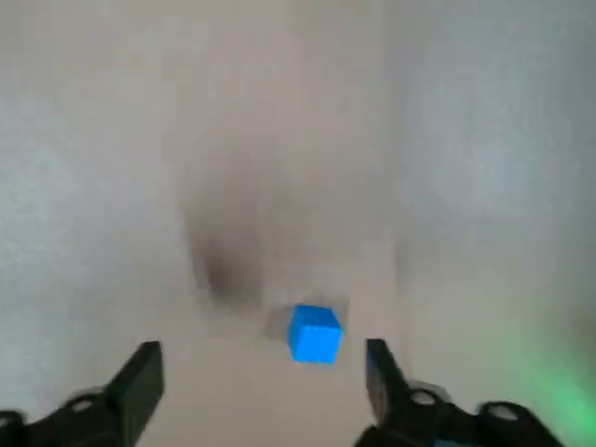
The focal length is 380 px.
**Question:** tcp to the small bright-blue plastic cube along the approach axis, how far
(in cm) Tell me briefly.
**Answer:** The small bright-blue plastic cube is 3.4 centimetres ahead.

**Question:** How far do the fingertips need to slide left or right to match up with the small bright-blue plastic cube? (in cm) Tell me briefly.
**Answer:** Just about 2.1 centimetres to the right.

